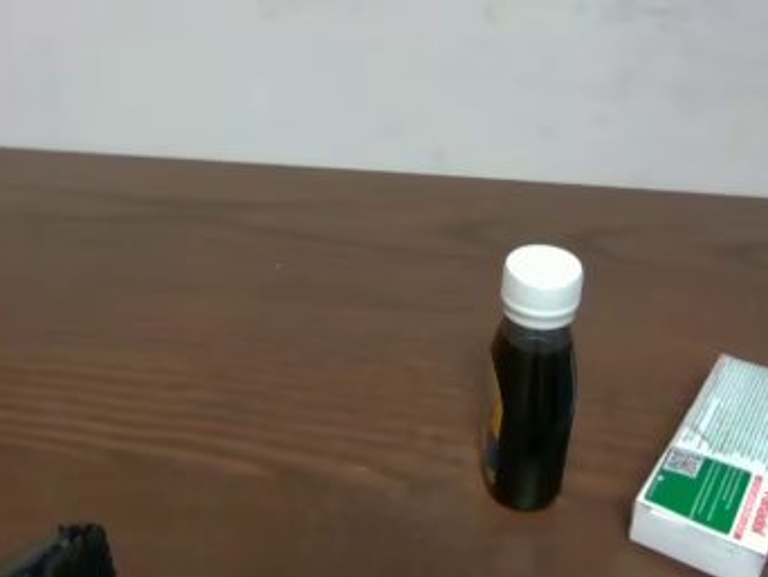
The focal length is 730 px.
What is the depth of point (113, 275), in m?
0.470
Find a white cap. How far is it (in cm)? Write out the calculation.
Location: (540, 270)
Edges: (536, 329), (546, 246)
Size in the image = √((546 − 536)² + (329 − 246)²) = 84 px
Actual size ≈ 3.2 cm
Depth = focal length × actual size ÷ size in the image = 730 × 3.2 ÷ 84 = 27.8 cm
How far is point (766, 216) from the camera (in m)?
0.572
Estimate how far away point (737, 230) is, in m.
0.551
